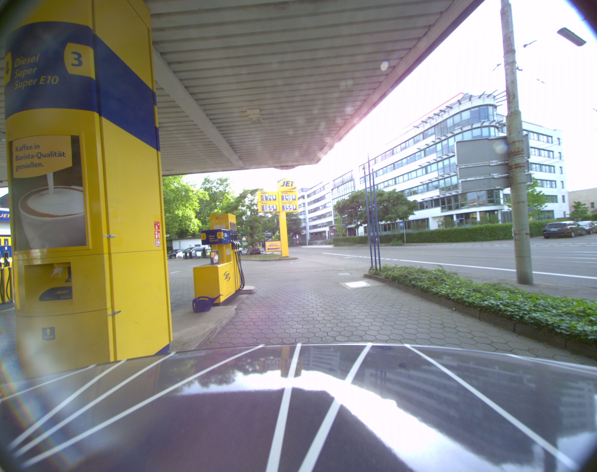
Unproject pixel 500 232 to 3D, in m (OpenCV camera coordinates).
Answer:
(22.43, -0.69, 23.46)

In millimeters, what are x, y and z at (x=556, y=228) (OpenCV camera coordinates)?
(25508, -1005, 20859)

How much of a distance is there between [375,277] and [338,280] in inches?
61.2

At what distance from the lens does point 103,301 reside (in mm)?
1935

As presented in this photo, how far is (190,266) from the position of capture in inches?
756

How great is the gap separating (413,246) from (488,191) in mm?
22689

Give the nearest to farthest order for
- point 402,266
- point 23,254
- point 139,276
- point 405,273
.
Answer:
1. point 23,254
2. point 139,276
3. point 405,273
4. point 402,266

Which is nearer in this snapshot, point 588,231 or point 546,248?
point 546,248

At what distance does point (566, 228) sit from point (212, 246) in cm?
3213

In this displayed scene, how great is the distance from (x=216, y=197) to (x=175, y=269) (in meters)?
47.9

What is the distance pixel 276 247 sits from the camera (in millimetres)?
23544

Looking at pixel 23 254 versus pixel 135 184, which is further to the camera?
pixel 135 184

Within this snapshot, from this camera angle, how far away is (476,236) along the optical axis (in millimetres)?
24420

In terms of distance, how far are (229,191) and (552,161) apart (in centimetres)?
7339

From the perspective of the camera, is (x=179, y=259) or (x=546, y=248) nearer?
(x=546, y=248)

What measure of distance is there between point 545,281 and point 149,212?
11204 millimetres

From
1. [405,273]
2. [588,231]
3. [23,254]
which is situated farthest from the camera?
[588,231]

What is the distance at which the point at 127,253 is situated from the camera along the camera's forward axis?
2219 mm

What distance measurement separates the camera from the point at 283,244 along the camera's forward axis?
68.3 feet

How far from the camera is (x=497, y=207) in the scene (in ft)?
99.9

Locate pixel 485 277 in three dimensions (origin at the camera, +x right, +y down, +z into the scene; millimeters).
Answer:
(7340, 1538, 8280)

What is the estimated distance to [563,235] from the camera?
20.6 metres

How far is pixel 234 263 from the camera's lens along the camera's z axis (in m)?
5.90
